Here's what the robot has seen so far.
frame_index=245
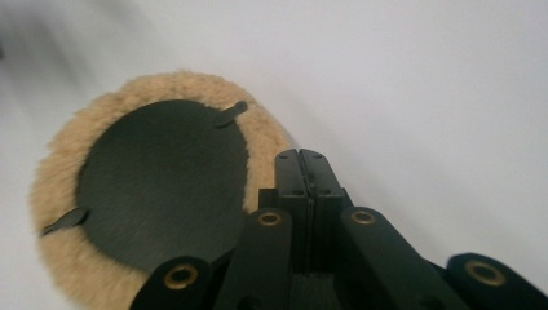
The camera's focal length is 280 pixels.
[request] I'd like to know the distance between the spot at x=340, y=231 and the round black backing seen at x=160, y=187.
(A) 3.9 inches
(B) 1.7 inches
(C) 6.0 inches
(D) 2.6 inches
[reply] A
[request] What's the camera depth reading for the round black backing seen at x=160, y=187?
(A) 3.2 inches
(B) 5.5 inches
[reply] B
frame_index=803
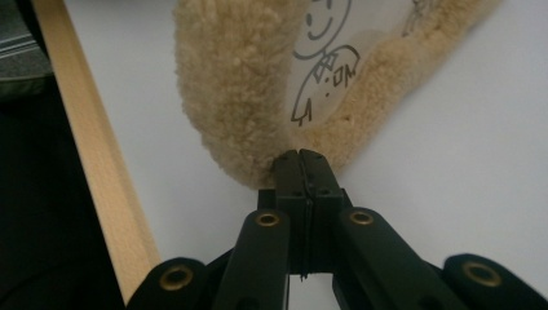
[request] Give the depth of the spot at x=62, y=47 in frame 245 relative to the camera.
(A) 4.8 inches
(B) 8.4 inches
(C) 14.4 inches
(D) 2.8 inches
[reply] B
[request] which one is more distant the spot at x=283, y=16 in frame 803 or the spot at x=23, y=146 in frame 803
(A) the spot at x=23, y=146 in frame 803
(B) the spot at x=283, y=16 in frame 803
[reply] A
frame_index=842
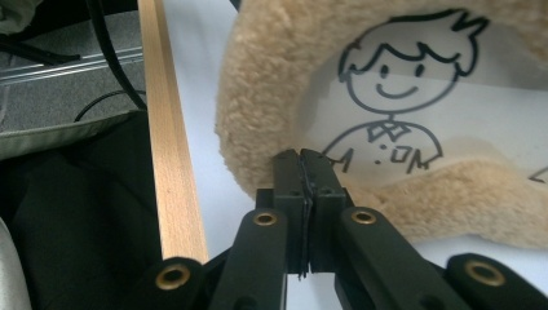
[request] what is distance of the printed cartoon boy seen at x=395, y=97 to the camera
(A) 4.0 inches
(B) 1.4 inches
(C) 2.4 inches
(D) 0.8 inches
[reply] A
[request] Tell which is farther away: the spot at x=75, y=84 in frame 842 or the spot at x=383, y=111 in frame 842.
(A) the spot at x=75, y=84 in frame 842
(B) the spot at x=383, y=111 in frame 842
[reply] A
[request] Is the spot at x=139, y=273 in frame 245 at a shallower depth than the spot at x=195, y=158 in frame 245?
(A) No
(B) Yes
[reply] B
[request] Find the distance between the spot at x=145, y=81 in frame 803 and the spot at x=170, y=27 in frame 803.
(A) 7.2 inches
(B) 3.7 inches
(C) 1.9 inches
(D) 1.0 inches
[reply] C
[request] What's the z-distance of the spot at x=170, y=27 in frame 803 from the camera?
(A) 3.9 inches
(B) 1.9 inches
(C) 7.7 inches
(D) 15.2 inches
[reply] C
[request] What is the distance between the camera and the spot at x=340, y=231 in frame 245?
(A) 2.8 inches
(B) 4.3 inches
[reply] A
